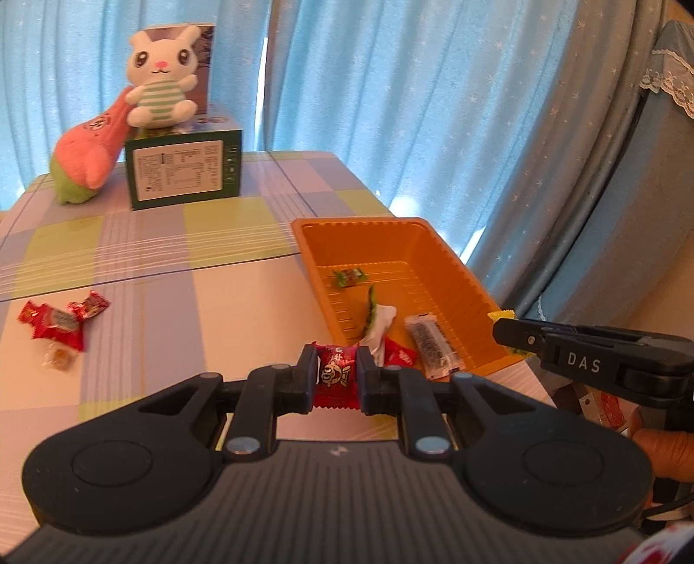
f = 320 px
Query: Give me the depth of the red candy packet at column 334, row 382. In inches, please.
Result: 5.2
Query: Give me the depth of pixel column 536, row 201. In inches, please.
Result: 41.6
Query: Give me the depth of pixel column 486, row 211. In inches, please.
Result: 40.4
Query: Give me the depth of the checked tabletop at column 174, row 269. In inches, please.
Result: 15.7
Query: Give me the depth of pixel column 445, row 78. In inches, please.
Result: 29.7
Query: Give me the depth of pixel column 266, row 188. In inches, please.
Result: 23.8
